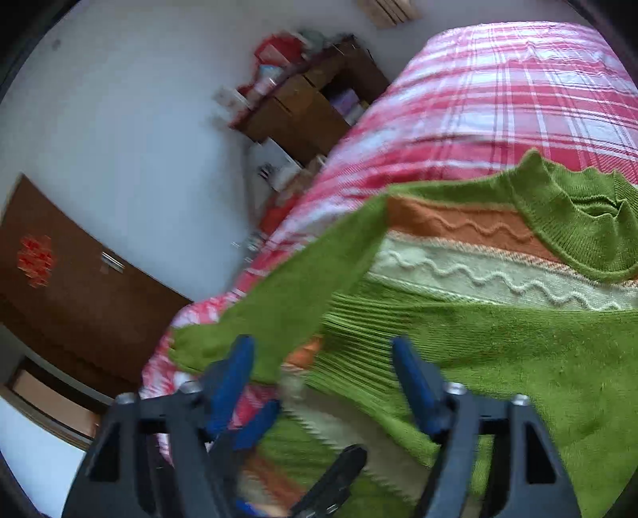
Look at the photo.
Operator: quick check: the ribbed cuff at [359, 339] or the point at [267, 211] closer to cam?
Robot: ribbed cuff at [359, 339]
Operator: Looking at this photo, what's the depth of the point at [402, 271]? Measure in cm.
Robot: 18.2
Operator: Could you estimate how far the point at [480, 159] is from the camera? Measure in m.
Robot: 0.177
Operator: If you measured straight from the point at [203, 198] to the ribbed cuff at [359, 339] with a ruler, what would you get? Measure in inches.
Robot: 67.3
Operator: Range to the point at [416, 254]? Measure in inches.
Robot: 7.1
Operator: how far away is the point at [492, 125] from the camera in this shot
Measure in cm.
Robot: 18.3
